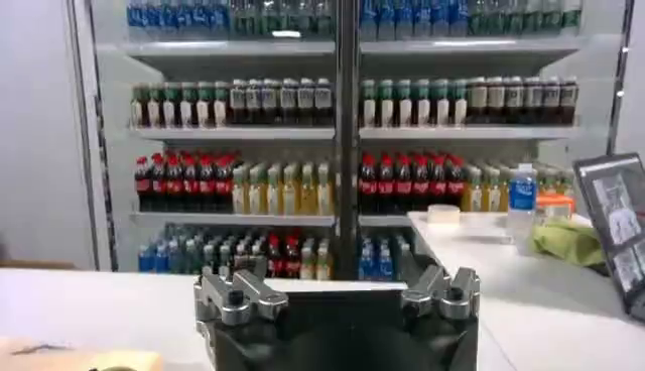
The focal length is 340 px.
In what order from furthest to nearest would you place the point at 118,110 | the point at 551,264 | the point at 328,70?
the point at 328,70 > the point at 118,110 > the point at 551,264

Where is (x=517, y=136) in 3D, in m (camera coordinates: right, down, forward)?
(0.760, -0.220, 1.319)

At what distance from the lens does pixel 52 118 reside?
2.023 metres

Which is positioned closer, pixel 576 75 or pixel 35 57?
pixel 576 75

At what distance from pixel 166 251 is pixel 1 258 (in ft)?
5.316

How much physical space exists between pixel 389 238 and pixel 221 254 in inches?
29.38

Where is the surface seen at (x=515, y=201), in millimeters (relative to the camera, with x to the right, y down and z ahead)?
(479, 23, 841)

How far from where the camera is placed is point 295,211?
4.582 feet

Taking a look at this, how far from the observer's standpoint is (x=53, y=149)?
2.051 meters

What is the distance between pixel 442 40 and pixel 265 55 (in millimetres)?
739

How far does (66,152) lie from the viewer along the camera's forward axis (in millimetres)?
2050

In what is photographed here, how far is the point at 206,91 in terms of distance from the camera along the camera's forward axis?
139.3cm

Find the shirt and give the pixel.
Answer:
[77,360]

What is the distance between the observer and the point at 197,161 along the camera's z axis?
1.425 m

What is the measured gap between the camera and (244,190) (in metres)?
1.399

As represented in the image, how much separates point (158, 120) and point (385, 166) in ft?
3.211

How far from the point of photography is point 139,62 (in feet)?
4.896

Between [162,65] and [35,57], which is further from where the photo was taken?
[35,57]
